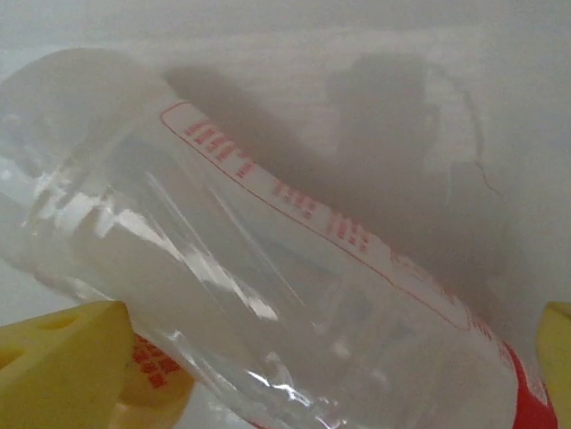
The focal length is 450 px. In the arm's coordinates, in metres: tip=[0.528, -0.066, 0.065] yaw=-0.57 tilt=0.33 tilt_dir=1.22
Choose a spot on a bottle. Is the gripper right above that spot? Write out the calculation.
Bottle: at (112, 192)
Where the gripper would land: (334, 324)
Error right in the picture ≈ -0.046 m
Error up in the picture ≈ 0.027 m
Picture right, in the arm's axes = (cos(yaw), sin(yaw)) = (cos(-0.57), sin(-0.57)) = (0.842, -0.540)
Picture up, in the arm's axes = (-sin(yaw), cos(yaw)) = (0.540, 0.842)
Move = error right × picture right + error up × picture up = -0.046 × (0.842, -0.540) + 0.027 × (0.540, 0.842) = (-0.024, 0.048) m
New position = tip + move = (0.528, -0.066) + (-0.024, 0.048) = (0.504, -0.018) m
Distance to move = √((-0.024)² + 0.048²) = 0.054 m
Lined up (within 0.02 m)? 0.054 ≥ 0.02, so no
